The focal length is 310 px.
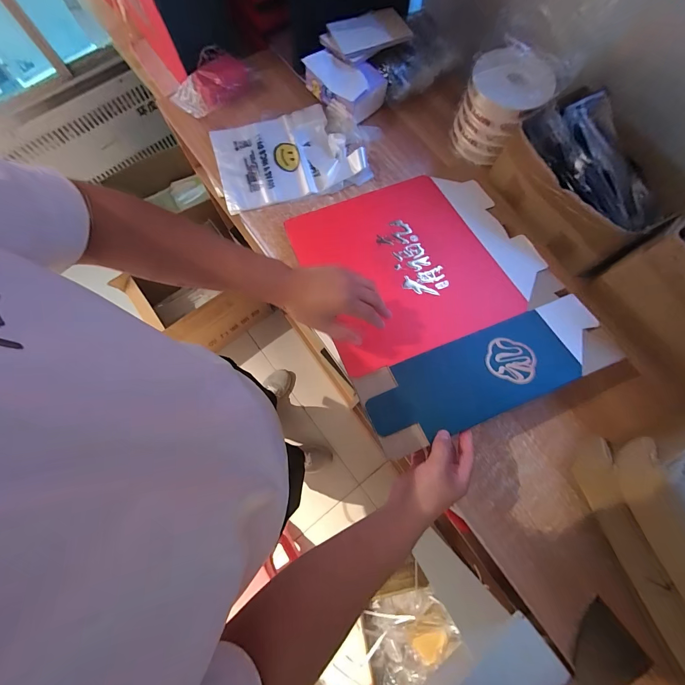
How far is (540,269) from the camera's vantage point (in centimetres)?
50.5

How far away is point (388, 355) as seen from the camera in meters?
0.445

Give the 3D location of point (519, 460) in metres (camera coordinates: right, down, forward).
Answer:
(0.279, 0.185, 0.481)

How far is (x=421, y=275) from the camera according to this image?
20.13 inches

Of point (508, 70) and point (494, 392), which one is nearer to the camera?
point (494, 392)

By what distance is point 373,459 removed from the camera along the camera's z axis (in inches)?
48.01

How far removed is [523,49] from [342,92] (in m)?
0.297

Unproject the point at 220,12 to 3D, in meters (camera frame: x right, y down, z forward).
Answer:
(-0.274, -0.740, 0.686)

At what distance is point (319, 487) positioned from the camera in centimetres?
119.2

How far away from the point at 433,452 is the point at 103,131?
5.329 ft

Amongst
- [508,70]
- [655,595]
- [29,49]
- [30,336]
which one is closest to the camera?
[30,336]

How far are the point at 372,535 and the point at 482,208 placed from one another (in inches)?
21.99

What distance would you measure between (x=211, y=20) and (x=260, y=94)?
0.869 ft

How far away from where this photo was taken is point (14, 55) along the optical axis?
95.4 cm

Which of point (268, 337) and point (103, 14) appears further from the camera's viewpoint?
point (268, 337)

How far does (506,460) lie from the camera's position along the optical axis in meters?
0.482

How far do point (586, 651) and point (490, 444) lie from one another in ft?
0.954

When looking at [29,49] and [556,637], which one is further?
[29,49]

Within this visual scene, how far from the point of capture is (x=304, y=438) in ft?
4.190

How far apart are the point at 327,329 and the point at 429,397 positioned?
0.559ft

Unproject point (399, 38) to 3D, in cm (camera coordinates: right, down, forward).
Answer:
(10.9, -58.2, 58.6)

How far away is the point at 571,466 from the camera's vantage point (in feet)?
1.534

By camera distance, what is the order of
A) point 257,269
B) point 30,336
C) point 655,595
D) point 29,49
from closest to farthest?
point 30,336
point 257,269
point 655,595
point 29,49
